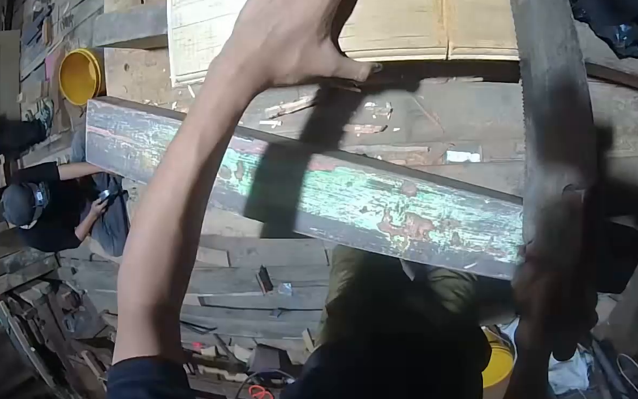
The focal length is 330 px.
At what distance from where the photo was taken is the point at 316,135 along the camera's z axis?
0.433 m

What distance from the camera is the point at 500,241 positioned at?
0.379 m

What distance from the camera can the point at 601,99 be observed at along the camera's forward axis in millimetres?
325

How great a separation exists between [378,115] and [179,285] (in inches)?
11.89

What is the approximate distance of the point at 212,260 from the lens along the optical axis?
156.3 centimetres

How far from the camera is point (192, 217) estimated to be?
0.269 m

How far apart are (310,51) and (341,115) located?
0.574 feet

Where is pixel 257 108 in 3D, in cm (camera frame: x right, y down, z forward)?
(-8.6, -12.2, 43.4)

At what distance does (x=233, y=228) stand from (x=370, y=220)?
222 millimetres

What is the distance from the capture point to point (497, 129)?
388 millimetres

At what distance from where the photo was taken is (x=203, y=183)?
0.874 feet

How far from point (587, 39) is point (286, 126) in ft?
1.275

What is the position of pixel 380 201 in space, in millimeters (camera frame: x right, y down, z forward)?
(73, 3, 391)

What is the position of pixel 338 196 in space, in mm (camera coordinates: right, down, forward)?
(24, -3, 398)

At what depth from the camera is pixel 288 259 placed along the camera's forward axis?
1474 mm

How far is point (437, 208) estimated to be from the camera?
1.243 feet
